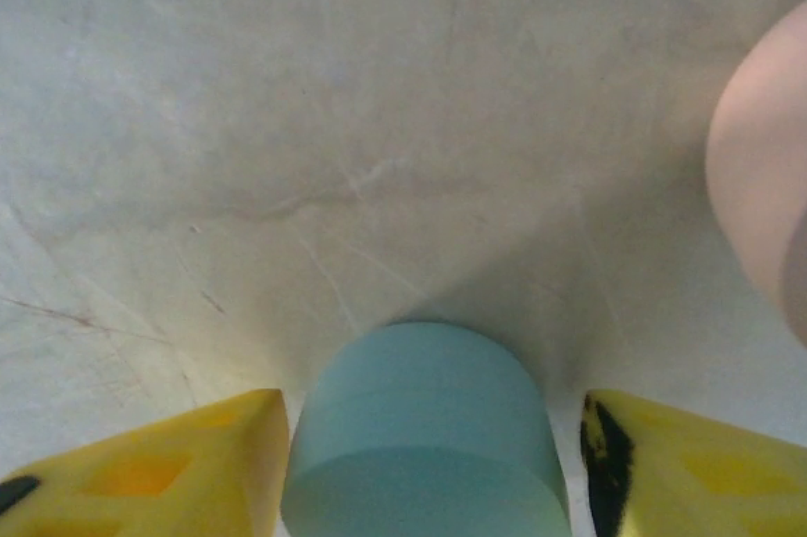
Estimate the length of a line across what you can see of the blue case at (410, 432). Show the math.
True size ≈ 3.6 cm
Opposite edges: (296, 432), (550, 432)
Size in the image = 550 − 296 = 254 px
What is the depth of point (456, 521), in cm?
7.2
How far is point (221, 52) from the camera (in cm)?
6.2
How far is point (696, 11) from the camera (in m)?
0.06
